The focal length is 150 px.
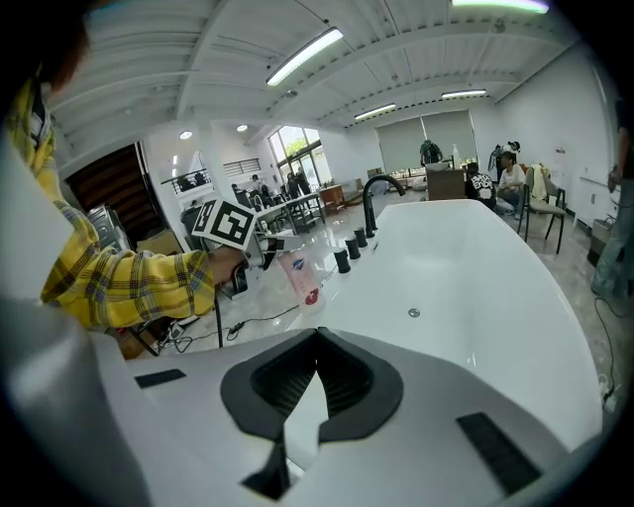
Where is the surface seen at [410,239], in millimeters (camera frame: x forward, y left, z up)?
(1092, -734, 123)

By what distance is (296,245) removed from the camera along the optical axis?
0.982 feet

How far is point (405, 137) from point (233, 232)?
21.419 feet

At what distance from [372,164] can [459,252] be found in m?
5.404

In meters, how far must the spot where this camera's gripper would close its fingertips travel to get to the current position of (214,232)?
0.173

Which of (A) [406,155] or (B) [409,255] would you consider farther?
(A) [406,155]

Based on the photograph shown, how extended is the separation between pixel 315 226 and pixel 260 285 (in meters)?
2.111

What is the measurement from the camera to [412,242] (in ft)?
3.576

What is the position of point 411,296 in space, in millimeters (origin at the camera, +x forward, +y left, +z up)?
(831, -576, -263)

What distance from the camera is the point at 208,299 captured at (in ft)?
0.689

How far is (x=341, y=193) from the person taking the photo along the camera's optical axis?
421.5cm

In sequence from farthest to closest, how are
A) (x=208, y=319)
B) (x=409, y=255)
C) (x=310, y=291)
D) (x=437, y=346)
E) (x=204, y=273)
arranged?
1. (x=208, y=319)
2. (x=409, y=255)
3. (x=437, y=346)
4. (x=310, y=291)
5. (x=204, y=273)

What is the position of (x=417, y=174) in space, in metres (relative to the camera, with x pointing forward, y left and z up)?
(4.579, -3.639, 2.950)

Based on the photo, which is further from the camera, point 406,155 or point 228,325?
point 406,155

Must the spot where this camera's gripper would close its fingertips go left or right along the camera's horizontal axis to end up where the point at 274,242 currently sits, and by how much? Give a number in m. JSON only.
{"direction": "left", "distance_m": 0.073}

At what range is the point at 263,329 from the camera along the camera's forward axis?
113.2 centimetres

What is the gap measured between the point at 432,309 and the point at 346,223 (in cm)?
253.5

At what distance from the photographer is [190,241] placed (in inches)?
79.95

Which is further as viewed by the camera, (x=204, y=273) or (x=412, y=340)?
(x=412, y=340)

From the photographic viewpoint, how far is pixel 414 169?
14.917ft

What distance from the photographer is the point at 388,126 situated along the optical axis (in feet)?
13.620

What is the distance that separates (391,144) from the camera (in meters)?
4.450

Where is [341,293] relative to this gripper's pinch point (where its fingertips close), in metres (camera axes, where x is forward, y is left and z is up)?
(0.346, -0.076, -0.068)

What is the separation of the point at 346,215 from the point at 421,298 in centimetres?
307.9

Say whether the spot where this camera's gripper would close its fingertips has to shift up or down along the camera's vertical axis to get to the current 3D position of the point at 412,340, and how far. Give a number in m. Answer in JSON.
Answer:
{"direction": "down", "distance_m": 0.369}

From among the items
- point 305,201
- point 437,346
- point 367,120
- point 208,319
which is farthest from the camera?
point 367,120

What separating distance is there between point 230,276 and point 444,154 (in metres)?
6.622
